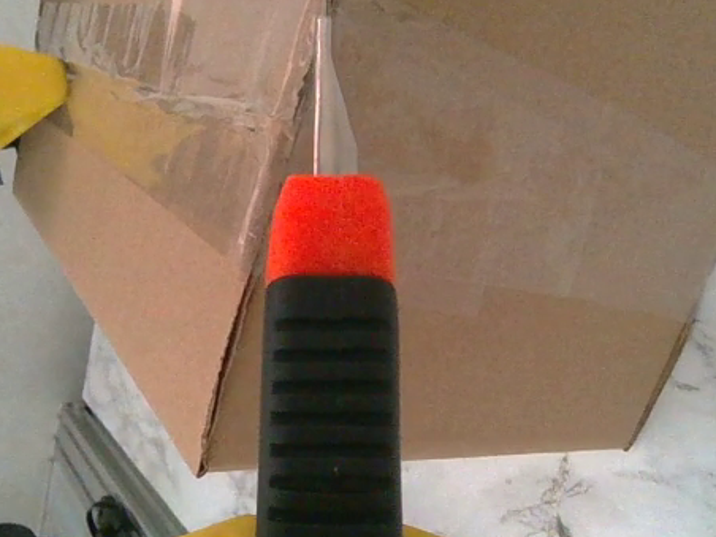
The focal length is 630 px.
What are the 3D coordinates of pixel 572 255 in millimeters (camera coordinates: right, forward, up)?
(54, 161, 3)

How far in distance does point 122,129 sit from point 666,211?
0.503 feet

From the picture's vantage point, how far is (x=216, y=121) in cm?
12.8

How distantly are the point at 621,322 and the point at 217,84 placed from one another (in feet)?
0.429

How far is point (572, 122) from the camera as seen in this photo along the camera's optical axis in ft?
0.475

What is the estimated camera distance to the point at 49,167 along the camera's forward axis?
9.33 inches

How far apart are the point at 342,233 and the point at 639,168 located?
127mm

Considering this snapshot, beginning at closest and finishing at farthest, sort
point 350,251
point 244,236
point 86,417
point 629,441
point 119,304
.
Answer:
point 350,251
point 244,236
point 119,304
point 629,441
point 86,417

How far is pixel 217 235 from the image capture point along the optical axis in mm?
121

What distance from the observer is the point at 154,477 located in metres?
0.511

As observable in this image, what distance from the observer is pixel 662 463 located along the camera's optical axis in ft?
0.684

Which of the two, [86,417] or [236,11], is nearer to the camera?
[236,11]

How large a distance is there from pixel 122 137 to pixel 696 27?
0.150 m

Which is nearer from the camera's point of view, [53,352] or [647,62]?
[647,62]

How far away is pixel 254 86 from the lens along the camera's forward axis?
0.386 ft

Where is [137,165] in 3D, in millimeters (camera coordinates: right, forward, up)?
(-58, 162, 27)

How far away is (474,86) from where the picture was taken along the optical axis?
0.126 m

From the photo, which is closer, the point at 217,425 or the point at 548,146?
the point at 217,425

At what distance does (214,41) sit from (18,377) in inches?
27.84

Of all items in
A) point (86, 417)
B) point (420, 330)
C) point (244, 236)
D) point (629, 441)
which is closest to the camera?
point (244, 236)

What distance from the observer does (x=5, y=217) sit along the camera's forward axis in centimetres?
67.5

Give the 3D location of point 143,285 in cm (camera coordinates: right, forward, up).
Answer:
(-5.2, 14.8, -0.4)

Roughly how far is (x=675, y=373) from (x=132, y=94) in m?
0.191
